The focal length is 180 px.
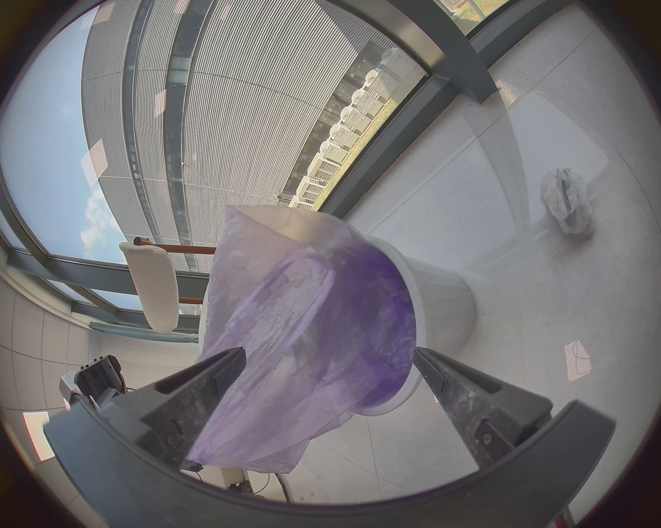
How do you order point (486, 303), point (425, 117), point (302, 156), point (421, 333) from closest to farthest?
point (421, 333) < point (486, 303) < point (425, 117) < point (302, 156)

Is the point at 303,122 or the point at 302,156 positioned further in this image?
the point at 302,156

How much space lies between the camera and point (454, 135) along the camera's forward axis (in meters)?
0.300

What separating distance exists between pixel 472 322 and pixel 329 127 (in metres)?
0.597

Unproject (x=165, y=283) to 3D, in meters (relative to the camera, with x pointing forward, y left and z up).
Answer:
(0.523, 0.609, -0.069)

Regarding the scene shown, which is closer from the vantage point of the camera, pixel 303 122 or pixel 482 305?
pixel 482 305

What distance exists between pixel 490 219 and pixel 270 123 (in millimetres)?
576

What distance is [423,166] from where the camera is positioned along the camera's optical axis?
379 millimetres

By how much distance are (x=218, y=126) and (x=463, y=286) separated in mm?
706

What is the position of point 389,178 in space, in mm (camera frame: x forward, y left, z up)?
(479, -178, 255)

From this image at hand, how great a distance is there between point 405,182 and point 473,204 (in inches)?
7.85

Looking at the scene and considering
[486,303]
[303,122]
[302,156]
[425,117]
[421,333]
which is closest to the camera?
[421,333]

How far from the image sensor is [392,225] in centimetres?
46.2

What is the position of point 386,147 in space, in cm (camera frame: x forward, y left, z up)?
(42.0, -15.8, 31.8)

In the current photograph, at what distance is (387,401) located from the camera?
0.147 metres

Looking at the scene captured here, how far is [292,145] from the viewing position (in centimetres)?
47.5

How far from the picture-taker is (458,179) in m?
0.305

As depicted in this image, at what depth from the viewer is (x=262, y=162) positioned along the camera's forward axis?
50.9cm

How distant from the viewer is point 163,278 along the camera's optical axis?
19.84 inches

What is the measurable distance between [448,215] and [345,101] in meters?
0.397

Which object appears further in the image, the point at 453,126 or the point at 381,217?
the point at 381,217

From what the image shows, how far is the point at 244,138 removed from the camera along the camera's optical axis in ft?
1.403

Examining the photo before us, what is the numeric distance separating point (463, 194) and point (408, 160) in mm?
196
